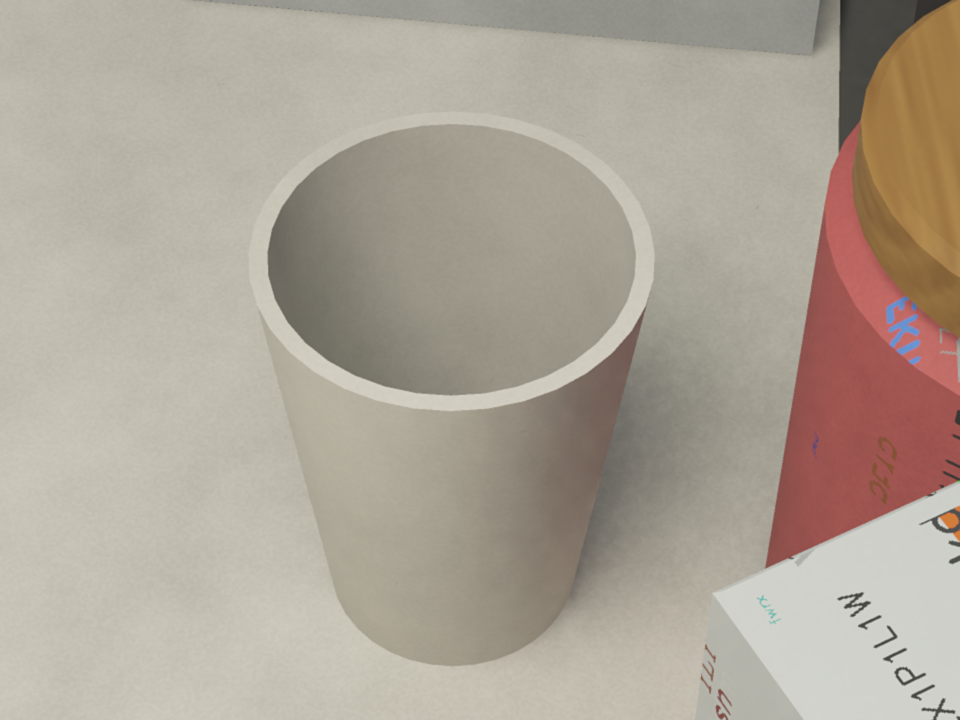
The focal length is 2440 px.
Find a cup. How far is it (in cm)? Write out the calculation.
Pixel: (452, 310)
Opposite edges: (291, 430), (638, 335)
Size in the image = sqrt((638 - 291)**2 + (430 - 335)**2) = 360 px
Real size ~ 6.1 cm
Distance = focal length * real size / size in the image = 2440 * 6.1 / 360 = 41.3 cm
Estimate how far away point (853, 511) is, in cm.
38.1
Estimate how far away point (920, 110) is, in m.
0.352
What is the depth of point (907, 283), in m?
0.345
